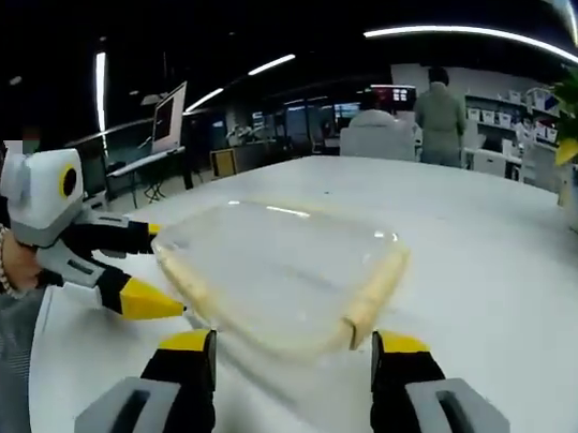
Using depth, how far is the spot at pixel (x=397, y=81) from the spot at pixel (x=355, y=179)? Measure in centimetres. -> 537.5 cm
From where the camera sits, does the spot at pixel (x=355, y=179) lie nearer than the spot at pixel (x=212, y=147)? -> yes
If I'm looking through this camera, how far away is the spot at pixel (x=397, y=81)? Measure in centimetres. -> 425.6 cm
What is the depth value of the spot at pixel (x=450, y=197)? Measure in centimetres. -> 39.9 cm
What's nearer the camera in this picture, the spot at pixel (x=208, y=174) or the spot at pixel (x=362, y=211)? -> the spot at pixel (x=362, y=211)
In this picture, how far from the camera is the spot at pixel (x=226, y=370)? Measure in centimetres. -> 12.4 cm
